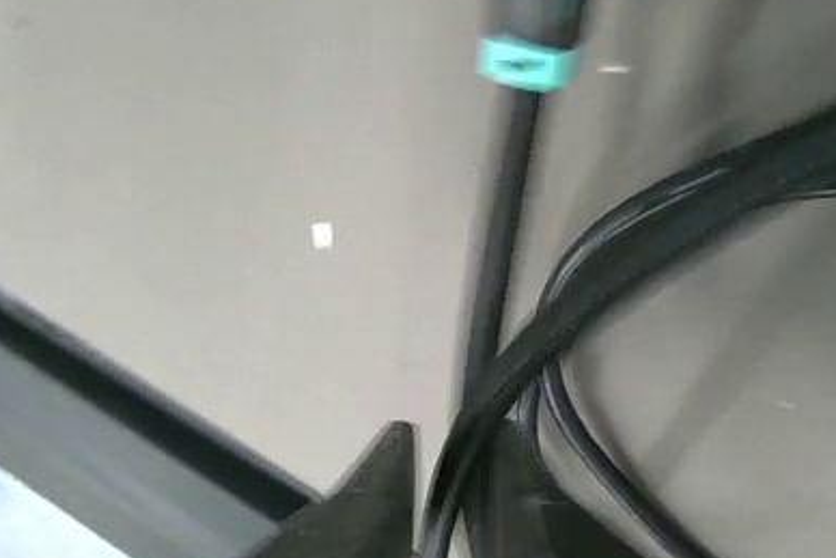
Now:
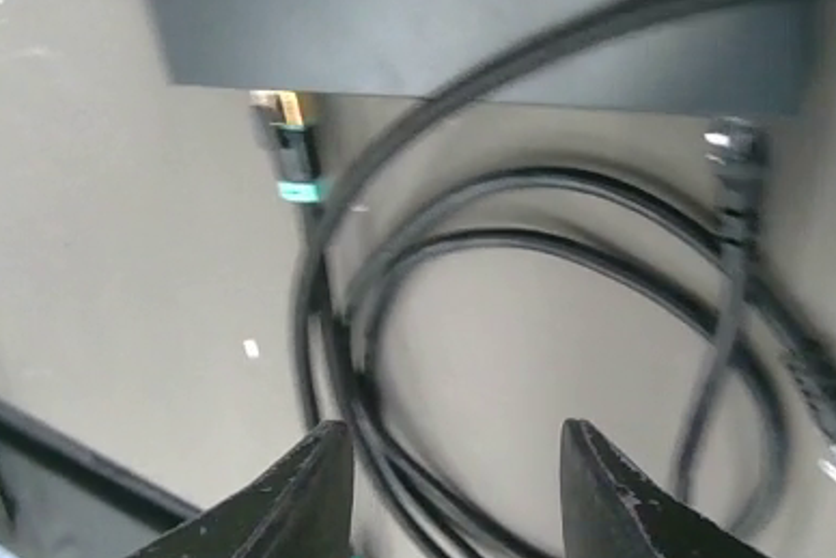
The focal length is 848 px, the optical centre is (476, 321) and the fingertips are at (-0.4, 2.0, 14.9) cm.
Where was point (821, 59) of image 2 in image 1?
out of view
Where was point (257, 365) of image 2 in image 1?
[326, 259]
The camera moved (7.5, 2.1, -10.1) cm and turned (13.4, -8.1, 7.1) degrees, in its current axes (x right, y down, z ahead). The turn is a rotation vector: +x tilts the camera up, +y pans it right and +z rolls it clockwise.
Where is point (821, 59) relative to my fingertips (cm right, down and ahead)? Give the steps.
Same point in image 1: out of view, so can't triangulate
Depth by eye ≈ 16.7 cm
Right of the camera = (x - centre x) × depth / focal length = (821 - 476) × 16.7 / 848 = 6.8 cm
Down from the camera = (y - centre y) × depth / focal length = (59 - 321) × 16.7 / 848 = -5.2 cm
From the fingertips = (right, down, depth) - fingertips = (6.8, -5.2, 16.7) - (-0.4, 2.0, 14.9) = (7.2, -7.2, 1.8) cm
Between the fingers? no
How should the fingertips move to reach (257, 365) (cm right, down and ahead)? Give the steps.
Same point in image 1: (326, 259)
Lens distortion: small
Corrected for the turn = (326, 259) rotated by (-13.4, 8.1, -7.1) degrees = (452, 470)
Disparity in x = 452 - 257 = 195 px
Pixels from centre = 452 - 476 = -24 px
Depth = (focal length × move right - pixels from centre × move ahead) / disparity = (848 × 7.5 - (-24) × (-10.1)) / 195 = (6360 - 242.4) / 195 = 6117.6 / 195 = 31.4 cm
Right of the camera = (x - centre x) × depth / focal length = (257 - 476) × 31.4 / 848 = -8.1 cm
Down from the camera = (y - centre y) × depth / focal length = (365 - 321) × 31.4 / 848 = 1.6 cm
From the fingertips = (right, down, depth) - fingertips = (-8.1, 1.6, 31.4) - (-0.4, 2.0, 14.9) = (-7.7, -0.4, 16.5) cm
Between the fingers? no
